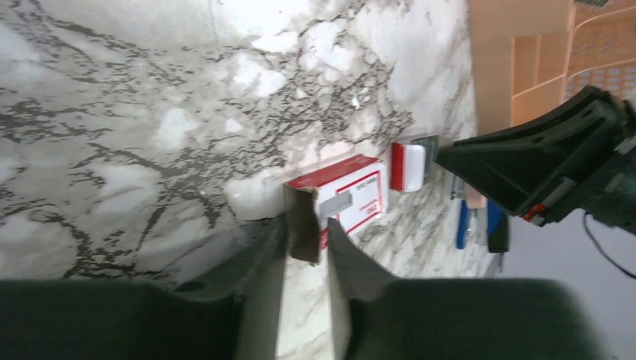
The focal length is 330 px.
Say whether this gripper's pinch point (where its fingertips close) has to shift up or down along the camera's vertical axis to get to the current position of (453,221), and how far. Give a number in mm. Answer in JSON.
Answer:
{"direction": "down", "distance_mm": 29}

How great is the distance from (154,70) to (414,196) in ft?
0.776

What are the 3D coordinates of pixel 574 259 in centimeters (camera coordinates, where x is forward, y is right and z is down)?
(72.6, 57.3, 17.0)

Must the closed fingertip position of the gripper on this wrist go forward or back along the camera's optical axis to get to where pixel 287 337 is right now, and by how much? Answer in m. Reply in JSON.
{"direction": "forward", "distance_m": 0.021}

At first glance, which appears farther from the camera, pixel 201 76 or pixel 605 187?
pixel 605 187

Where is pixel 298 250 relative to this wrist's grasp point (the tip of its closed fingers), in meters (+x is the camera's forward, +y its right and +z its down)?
(0.004, -0.003, 0.012)

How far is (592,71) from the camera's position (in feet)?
1.859

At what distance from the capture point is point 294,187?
147 mm

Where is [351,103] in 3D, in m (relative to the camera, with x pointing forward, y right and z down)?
(0.187, 0.017, -0.046)

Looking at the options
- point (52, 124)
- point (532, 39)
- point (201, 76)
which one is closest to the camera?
point (52, 124)

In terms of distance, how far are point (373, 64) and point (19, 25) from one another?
0.165 meters

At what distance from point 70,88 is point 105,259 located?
48mm

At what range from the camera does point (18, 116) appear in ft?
0.247

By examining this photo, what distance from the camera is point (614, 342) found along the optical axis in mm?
726

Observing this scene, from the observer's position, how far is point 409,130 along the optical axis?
0.844 feet

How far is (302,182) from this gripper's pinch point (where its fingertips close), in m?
0.020

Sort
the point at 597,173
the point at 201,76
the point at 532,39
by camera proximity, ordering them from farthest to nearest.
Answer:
the point at 532,39 > the point at 597,173 > the point at 201,76

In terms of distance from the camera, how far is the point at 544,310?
1.27 inches

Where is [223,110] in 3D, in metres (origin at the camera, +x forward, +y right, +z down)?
(0.120, -0.036, -0.027)

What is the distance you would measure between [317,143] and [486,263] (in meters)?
0.653

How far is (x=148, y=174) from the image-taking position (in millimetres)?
101

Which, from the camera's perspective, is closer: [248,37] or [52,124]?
[52,124]

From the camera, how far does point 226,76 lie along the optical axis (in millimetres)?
118

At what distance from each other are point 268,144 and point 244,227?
37 millimetres

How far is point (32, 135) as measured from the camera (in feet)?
0.254

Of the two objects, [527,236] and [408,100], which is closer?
[408,100]
